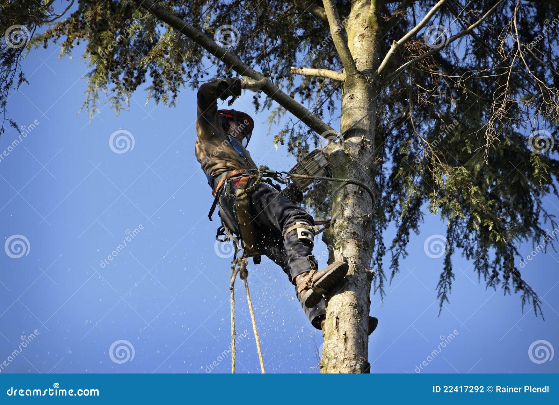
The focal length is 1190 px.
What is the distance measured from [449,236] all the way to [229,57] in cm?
395

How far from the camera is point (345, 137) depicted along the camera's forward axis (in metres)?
8.41

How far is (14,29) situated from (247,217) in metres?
2.85

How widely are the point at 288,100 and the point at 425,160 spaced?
8.57 feet

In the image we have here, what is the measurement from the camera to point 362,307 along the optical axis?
21.5 ft

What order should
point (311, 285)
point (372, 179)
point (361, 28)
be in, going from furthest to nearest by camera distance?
1. point (361, 28)
2. point (372, 179)
3. point (311, 285)

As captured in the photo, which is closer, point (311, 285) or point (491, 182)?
point (311, 285)

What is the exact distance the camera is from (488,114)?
11336mm

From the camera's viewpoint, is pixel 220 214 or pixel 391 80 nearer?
pixel 220 214

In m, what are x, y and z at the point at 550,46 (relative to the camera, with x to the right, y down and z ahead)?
(2.66, -1.53, 11.66)

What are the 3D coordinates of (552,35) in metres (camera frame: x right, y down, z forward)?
(2.67, -1.63, 11.62)

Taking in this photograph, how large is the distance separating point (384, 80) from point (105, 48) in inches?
117

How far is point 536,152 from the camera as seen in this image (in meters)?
10.2

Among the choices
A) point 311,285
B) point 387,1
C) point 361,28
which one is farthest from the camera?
point 387,1

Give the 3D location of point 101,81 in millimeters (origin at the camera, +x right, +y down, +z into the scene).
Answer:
(-1703, -1156, 11367)

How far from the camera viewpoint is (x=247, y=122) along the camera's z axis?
9305 millimetres

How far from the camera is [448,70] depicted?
40.2 ft

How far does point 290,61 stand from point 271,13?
1.94 feet

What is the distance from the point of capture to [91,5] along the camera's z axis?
1087 cm

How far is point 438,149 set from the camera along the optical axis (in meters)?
11.4

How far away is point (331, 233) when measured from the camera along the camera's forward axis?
7.35 meters

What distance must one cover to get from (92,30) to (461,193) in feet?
12.1

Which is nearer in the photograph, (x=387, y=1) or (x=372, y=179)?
(x=372, y=179)
